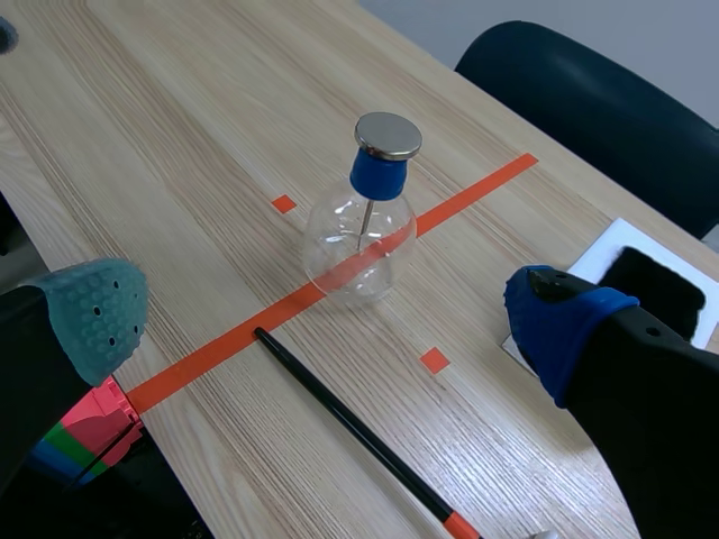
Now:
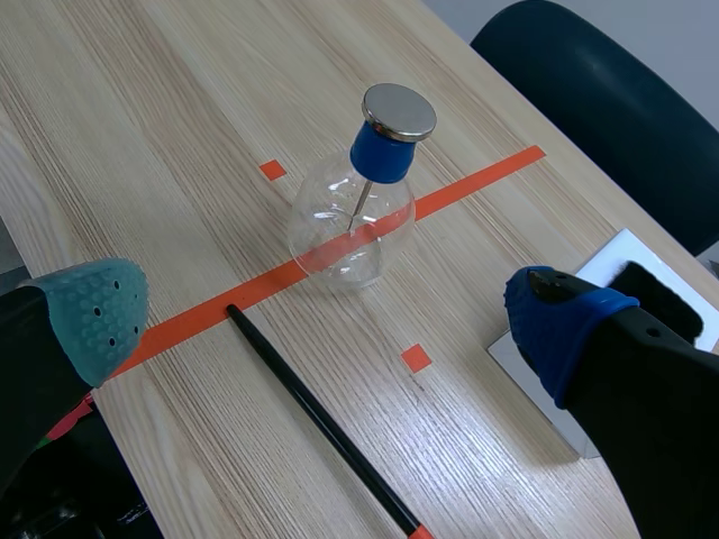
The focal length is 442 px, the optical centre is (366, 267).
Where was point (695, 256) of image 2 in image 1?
[699, 237]
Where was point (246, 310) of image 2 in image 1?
[272, 331]
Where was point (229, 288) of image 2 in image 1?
[255, 313]
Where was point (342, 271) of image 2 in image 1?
[356, 287]
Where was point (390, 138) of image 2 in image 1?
[383, 159]
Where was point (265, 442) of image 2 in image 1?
[301, 449]
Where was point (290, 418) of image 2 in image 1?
[322, 425]
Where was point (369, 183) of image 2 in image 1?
[370, 202]
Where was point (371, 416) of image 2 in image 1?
[397, 417]
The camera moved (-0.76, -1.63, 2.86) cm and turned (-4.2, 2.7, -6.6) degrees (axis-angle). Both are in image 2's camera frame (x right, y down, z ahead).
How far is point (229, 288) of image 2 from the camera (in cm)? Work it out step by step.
Match in image 1: (255, 313)
Lens distortion: small
Without the rotation = (255, 313) rotated by (4.2, -2.7, 6.6) degrees = (230, 267)
Disparity in y = 267 − 288 = -21 px
Pixels from centre = 267 − 267 = 0 px
Depth = (focal length × move down − pixels from centre × move ahead) / disparity = (442 × (-1.63) − 0 × 2.86) / (-21) = (-720.46 − 0) / (-21) = -720.46 / (-21) = 34.3 cm
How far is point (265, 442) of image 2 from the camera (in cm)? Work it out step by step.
Match in image 1: (301, 449)
Lens distortion: small
Without the rotation = (301, 449) rotated by (4.2, -2.7, 6.6) degrees = (263, 404)
Disparity in y = 404 − 442 = -38 px
Pixels from centre = 404 − 267 = 137 px
Depth = (focal length × move down − pixels from centre × move ahead) / disparity = (442 × (-1.63) − 137 × 2.86) / (-38) = (-720.46 − 391.82) / (-38) = -1112.28 / (-38) = 29.3 cm
